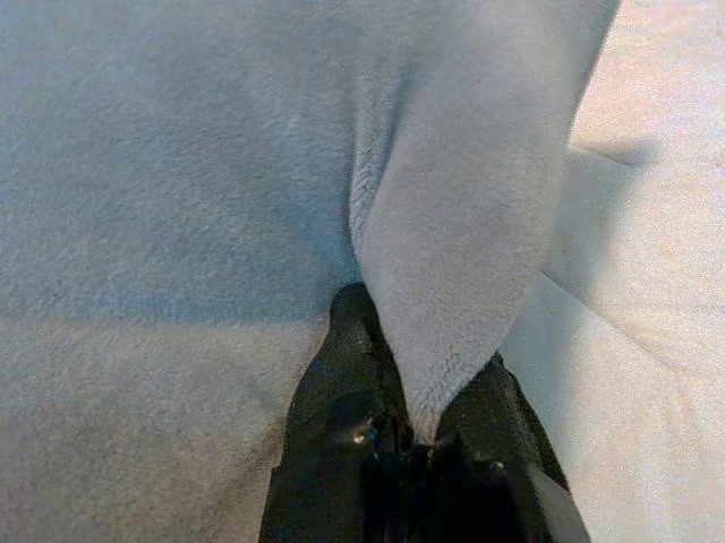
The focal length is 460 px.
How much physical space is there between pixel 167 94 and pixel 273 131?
2.0cm

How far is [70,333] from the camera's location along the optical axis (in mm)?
77

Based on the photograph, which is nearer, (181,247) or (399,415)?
(399,415)

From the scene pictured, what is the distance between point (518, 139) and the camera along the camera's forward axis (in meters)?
0.08

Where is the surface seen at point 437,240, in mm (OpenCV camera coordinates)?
(12, -4, 72)

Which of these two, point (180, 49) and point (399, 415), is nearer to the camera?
point (399, 415)

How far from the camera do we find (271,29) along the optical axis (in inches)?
3.42

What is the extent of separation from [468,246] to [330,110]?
0.130 ft

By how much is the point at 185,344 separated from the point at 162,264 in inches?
0.60

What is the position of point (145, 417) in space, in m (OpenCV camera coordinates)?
(-0.034, 0.024, 0.074)

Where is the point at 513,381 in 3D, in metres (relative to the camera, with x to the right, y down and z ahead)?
(0.022, 0.016, 0.066)

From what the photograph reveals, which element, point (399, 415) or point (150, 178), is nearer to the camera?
point (399, 415)

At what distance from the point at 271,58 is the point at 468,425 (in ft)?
0.24

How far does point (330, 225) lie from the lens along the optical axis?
0.303 feet

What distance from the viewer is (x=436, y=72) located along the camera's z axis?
83 mm

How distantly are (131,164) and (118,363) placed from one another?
0.04 m

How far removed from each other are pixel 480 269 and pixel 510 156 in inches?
0.79

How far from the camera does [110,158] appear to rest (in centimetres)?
8.4

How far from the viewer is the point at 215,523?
0.07 m

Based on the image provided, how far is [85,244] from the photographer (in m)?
0.08

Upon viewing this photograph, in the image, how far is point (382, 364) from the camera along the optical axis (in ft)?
0.22
